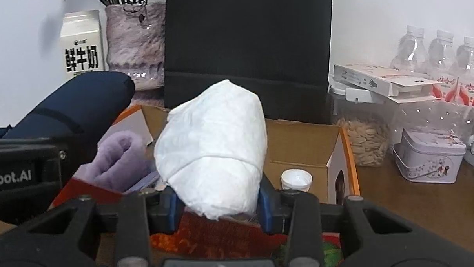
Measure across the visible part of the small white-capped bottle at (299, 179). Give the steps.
Real span ≈ 4.2 cm
Opposite edges: (280, 178), (312, 181)
Apparent span = √((312 - 280)² + (181 - 178)²) = 32 px
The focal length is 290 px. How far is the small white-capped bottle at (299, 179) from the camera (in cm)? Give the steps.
Depth = focal length × real span / apparent span = 290 × 4.2 / 32 = 38.1 cm
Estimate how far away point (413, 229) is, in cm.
6.3
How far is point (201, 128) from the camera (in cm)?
12.8
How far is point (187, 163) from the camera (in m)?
0.118
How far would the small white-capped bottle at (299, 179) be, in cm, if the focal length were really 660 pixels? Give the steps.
Depth = focal length × real span / apparent span = 660 × 4.2 / 32 = 86.6 cm
